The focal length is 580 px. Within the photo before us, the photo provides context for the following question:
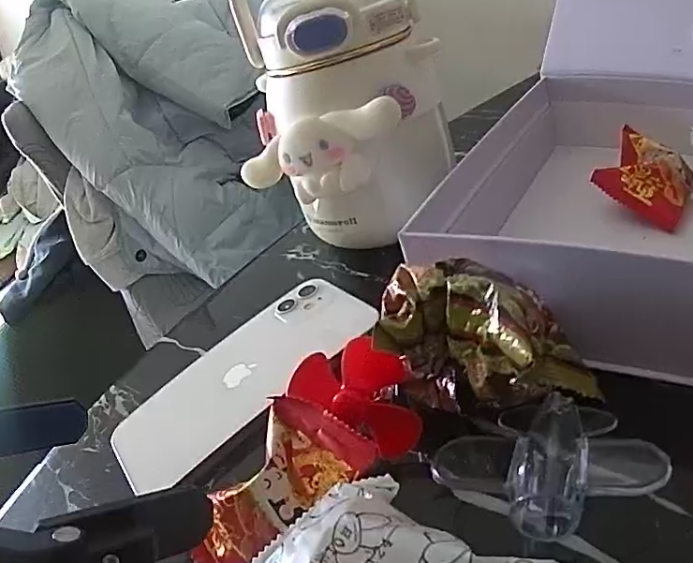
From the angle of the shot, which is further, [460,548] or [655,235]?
[655,235]

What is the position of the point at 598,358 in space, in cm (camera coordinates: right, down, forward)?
(10.1, 2.8, 21.6)

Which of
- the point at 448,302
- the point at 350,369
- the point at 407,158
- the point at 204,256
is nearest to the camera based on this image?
the point at 448,302

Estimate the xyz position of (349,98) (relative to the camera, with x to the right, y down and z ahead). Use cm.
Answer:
(-0.2, -9.3, 28.4)

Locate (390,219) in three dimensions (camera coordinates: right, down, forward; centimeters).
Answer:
(2.4, -3.5, 32.1)

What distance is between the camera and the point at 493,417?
0.704ft

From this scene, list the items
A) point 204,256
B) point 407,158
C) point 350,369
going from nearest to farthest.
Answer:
point 350,369 < point 407,158 < point 204,256

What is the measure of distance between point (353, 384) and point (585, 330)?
0.09m

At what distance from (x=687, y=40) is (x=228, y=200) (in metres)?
0.62

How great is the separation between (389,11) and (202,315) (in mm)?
210

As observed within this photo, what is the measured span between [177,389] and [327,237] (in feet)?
0.40

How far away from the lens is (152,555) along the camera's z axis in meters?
0.13

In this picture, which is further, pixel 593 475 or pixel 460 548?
pixel 593 475

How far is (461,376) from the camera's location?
19.3 cm

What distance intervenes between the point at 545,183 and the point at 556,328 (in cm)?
17.4

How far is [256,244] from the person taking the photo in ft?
2.72

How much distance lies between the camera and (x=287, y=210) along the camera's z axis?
93.3cm

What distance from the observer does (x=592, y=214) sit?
1.015ft

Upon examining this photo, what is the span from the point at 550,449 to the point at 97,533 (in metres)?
0.14

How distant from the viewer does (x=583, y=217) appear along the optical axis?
0.31 meters

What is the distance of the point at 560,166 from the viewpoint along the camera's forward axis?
36.9 centimetres

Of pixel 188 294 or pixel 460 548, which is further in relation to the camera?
pixel 188 294

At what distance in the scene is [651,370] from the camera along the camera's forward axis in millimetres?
204
